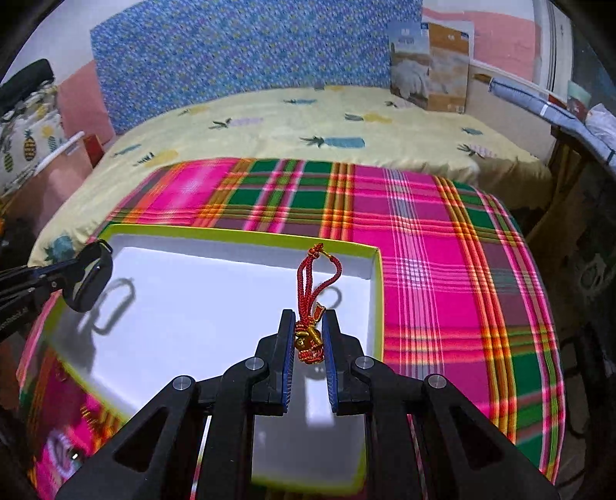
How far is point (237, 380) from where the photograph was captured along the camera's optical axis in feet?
0.213

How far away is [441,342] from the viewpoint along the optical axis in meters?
0.141

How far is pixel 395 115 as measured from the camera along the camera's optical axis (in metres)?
0.779

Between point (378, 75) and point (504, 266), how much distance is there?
145.8cm

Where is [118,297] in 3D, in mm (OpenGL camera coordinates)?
(-179, -38, -171)

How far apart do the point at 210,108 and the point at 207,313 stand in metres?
1.158

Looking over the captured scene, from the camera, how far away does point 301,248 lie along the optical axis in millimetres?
173

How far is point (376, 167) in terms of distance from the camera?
298 millimetres

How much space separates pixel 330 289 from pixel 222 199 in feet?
0.573

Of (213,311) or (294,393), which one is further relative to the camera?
(213,311)

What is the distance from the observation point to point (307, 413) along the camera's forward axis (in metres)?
0.117

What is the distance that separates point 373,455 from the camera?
39 millimetres

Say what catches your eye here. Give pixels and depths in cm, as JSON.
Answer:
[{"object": "pale yellow pineapple-print sheet", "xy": [347, 119], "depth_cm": 70.1}, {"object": "gold-coloured ornament", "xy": [308, 308], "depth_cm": 12.6}]

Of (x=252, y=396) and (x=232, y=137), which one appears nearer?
(x=252, y=396)

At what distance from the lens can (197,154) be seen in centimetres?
55.3

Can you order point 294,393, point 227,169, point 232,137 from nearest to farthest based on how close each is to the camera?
point 294,393
point 227,169
point 232,137

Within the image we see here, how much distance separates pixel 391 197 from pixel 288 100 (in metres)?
0.991

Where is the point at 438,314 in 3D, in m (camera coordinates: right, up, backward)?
(0.100, -0.043, -0.156)
